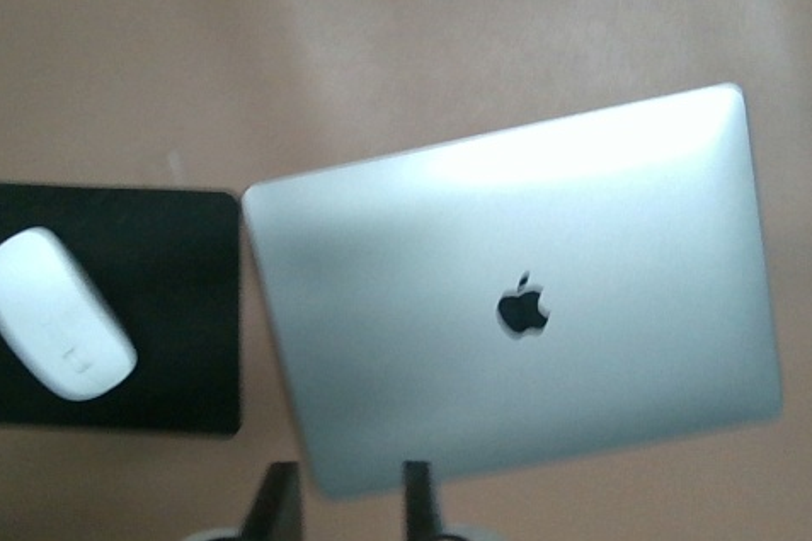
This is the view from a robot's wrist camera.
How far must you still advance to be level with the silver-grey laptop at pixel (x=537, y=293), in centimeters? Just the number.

24.6

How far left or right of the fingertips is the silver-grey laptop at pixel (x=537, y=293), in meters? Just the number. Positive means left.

-0.099

